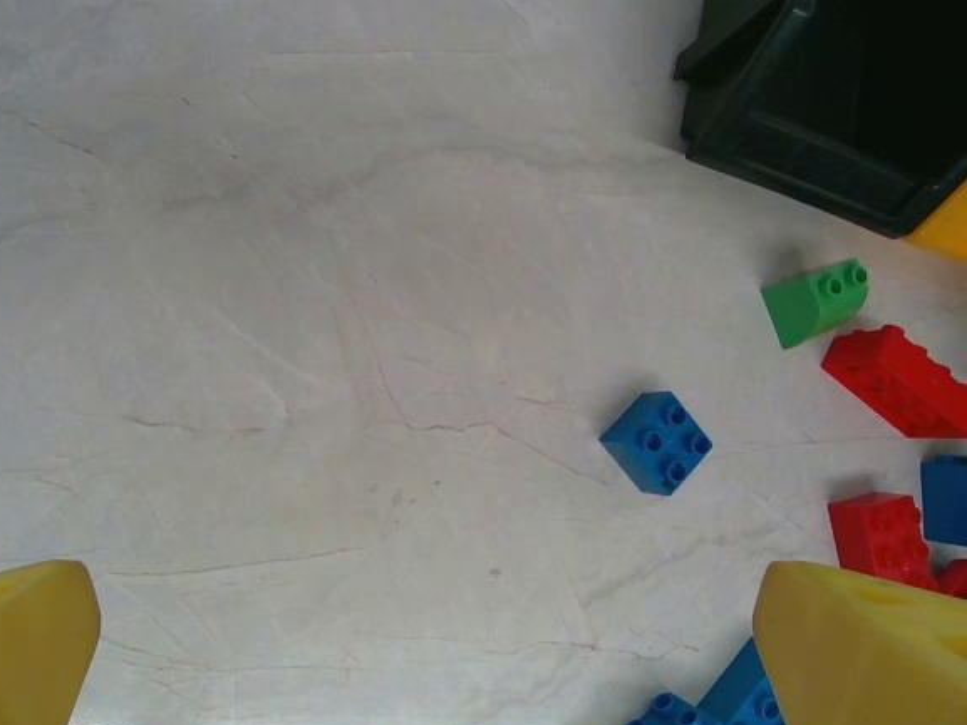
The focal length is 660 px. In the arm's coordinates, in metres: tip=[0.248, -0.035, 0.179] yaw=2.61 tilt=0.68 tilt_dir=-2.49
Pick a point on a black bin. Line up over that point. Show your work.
Black bin: at (827, 57)
Going straight down, the gripper lands at: (296, 512)
Error right in the image ~ 0.270 m
Error up in the image ~ 0.226 m
Image right, in the arm's axes = (cos(yaw), sin(yaw)) = (cos(2.61), sin(2.61)) = (-0.862, 0.507)
Image up, in the arm's axes = (-sin(yaw), cos(yaw)) = (-0.507, -0.862)
Move = error right * image right + error up * image up = 0.270 * (-0.862, 0.507) + 0.226 * (-0.507, -0.862) = (-0.347, -0.058) m
Goal = tip + move = (0.248, -0.035) + (-0.347, -0.058) = (-0.099, -0.093) m
Distance to move = sqrt((-0.347)**2 + (-0.058)**2) = 0.352 m
Already lined up (within 0.02 m)? 0.352 >= 0.02, so no
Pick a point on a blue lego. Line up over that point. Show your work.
Blue lego: at (656, 442)
Going straight down, the gripper lands at: (296, 512)
Error right in the image ~ 0.143 m
Error up in the image ~ 0.025 m
Image right, in the arm's axes = (cos(yaw), sin(yaw)) = (cos(2.61), sin(2.61)) = (-0.862, 0.507)
Image up, in the arm's axes = (-sin(yaw), cos(yaw)) = (-0.507, -0.862)
Move = error right * image right + error up * image up = 0.143 * (-0.862, 0.507) + 0.025 * (-0.507, -0.862) = (-0.136, 0.051) m
Goal = tip + move = (0.248, -0.035) + (-0.136, 0.051) = (0.112, 0.016) m
Distance to move = sqrt((-0.136)**2 + 0.051**2) = 0.145 m
Already lined up (within 0.02 m)? 0.145 >= 0.02, so no
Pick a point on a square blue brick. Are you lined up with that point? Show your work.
Square blue brick: at (942, 471)
Going straight down, the gripper lands at: (296, 512)
Error right in the image ~ 0.314 m
Error up in the image ~ 0.011 m
Image right, in the arm's axes = (cos(yaw), sin(yaw)) = (cos(2.61), sin(2.61)) = (-0.862, 0.507)
Image up, in the arm's axes = (-sin(yaw), cos(yaw)) = (-0.507, -0.862)
Move = error right * image right + error up * image up = 0.314 * (-0.862, 0.507) + 0.011 * (-0.507, -0.862) = (-0.276, 0.150) m
Goal = tip + move = (0.248, -0.035) + (-0.276, 0.150) = (-0.028, 0.115) m
Distance to move = sqrt((-0.276)**2 + 0.150**2) = 0.314 m
Lined up (within 0.02 m)? 0.314 >= 0.02, so no
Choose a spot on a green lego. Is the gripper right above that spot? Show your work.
Green lego: at (811, 303)
Going straight down, the gripper lands at: (296, 512)
Error right in the image ~ 0.221 m
Error up in the image ~ 0.086 m
Image right, in the arm's axes = (cos(yaw), sin(yaw)) = (cos(2.61), sin(2.61)) = (-0.862, 0.507)
Image up, in the arm's axes = (-sin(yaw), cos(yaw)) = (-0.507, -0.862)
Move = error right * image right + error up * image up = 0.221 * (-0.862, 0.507) + 0.086 * (-0.507, -0.862) = (-0.234, 0.038) m
Goal = tip + move = (0.248, -0.035) + (-0.234, 0.038) = (0.014, 0.003) m
Distance to move = sqrt((-0.234)**2 + 0.038**2) = 0.237 m
Lined up (within 0.02 m)? 0.237 >= 0.02, so no
